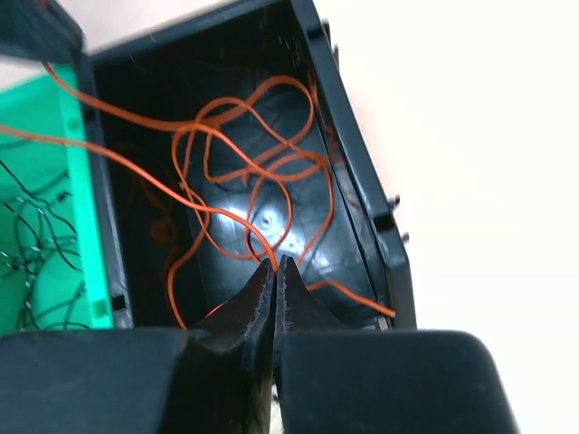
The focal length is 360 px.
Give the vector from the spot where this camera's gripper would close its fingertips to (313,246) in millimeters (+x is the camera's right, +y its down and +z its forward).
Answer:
(18, -3, 63)

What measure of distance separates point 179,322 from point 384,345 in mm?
165

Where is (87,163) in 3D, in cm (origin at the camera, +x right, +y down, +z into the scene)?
(-9.1, -2.5, 15.9)

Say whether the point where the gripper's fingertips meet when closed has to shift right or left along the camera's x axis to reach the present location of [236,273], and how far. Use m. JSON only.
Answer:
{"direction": "left", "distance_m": 0.028}

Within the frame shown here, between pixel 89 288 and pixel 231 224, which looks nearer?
pixel 89 288

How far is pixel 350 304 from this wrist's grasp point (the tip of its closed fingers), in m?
0.07

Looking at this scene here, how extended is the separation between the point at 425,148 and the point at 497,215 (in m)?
0.06

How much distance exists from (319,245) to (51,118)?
0.541ft

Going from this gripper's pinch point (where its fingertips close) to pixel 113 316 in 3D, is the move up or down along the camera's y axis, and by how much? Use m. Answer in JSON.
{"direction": "down", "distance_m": 0.020}

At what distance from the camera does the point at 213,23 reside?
169 mm

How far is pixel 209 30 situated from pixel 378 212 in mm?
120

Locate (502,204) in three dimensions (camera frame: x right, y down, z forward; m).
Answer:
(0.121, -0.008, 0.203)

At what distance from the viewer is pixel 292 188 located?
0.726ft

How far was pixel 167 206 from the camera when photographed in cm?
20.5

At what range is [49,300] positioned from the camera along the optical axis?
9.36 inches

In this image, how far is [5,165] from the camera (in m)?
0.22

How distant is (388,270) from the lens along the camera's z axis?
133 mm

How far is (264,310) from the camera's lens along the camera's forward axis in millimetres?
89

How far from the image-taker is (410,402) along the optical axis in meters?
0.03

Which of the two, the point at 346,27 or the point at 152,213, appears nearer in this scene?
the point at 152,213

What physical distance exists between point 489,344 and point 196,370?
20.0cm

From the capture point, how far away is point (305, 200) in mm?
218

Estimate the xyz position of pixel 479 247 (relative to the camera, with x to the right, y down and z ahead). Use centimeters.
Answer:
(10.7, 1.6, 20.1)

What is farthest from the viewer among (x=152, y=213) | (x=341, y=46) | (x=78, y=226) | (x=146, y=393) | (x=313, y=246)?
(x=341, y=46)

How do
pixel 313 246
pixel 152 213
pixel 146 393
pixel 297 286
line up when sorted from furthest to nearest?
1. pixel 313 246
2. pixel 152 213
3. pixel 297 286
4. pixel 146 393

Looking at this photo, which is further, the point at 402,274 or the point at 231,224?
the point at 231,224

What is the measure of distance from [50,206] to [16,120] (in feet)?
0.23
